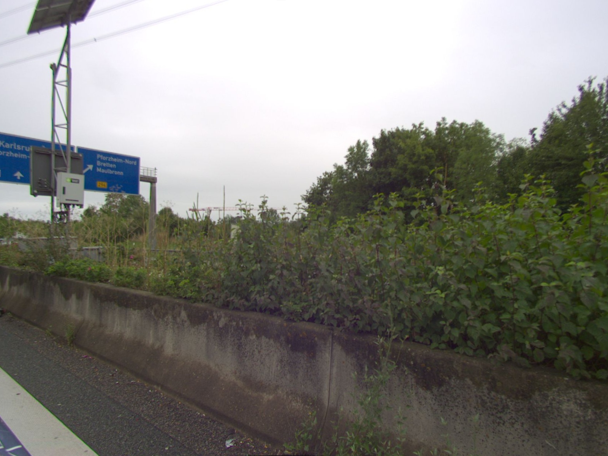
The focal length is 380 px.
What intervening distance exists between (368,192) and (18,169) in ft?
106

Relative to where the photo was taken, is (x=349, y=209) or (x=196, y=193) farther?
(x=349, y=209)

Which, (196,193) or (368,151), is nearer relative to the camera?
(196,193)

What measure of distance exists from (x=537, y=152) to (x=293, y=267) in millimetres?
27053

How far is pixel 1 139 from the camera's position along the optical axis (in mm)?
31866

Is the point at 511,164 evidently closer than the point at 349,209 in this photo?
Yes

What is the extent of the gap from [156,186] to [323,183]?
65.0 feet

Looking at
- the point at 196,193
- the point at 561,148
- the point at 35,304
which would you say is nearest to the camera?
the point at 196,193

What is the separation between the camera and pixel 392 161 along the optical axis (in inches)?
1372

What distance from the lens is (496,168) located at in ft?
90.8

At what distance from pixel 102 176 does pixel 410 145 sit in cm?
3087

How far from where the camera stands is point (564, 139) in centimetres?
2347

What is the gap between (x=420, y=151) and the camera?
31008mm

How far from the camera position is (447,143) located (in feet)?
103

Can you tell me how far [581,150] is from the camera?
22.2m

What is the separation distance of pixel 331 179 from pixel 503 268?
41763 mm

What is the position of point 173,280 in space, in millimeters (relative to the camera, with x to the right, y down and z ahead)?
(-1865, 728, 5326)

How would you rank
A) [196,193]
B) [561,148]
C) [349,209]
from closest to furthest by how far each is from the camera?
[196,193] < [561,148] < [349,209]

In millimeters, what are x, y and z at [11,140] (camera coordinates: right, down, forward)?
(-26084, -7610, 32478)

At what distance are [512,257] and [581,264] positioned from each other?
355mm

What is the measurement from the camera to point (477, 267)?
7.47 ft

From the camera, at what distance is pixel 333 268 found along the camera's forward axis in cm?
338

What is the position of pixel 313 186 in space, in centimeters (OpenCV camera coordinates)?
(108, -492, 4577)
